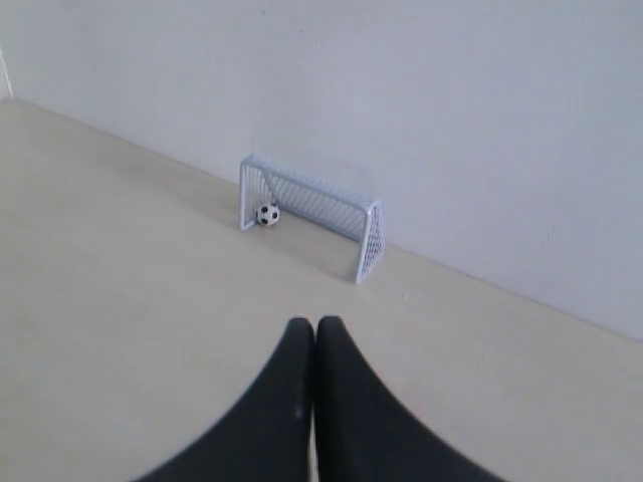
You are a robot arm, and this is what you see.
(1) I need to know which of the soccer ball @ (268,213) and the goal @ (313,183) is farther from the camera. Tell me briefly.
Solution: I'd go with the soccer ball.
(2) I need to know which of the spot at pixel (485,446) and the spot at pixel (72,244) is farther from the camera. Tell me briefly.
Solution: I'd go with the spot at pixel (72,244).
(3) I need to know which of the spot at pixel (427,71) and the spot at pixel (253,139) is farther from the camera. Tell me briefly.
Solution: I'd go with the spot at pixel (253,139).
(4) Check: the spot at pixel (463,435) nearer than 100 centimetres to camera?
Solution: Yes.
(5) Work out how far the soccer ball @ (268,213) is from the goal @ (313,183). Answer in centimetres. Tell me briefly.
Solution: My estimate is 13.2 centimetres.
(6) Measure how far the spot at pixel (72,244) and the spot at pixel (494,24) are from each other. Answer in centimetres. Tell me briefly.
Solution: Looks like 59.1 centimetres.
